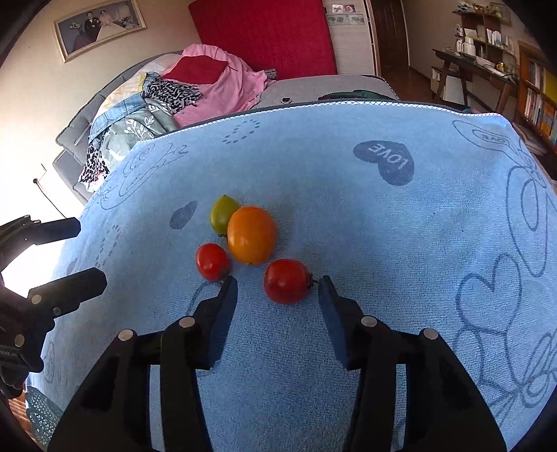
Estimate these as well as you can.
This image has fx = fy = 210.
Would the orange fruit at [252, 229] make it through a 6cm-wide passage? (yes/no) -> yes
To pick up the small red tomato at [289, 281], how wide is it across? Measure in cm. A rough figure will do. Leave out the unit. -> 3
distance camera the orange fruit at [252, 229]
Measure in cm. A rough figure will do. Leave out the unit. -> 14
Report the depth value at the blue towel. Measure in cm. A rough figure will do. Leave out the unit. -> 14
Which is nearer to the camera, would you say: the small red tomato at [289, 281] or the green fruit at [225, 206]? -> small red tomato
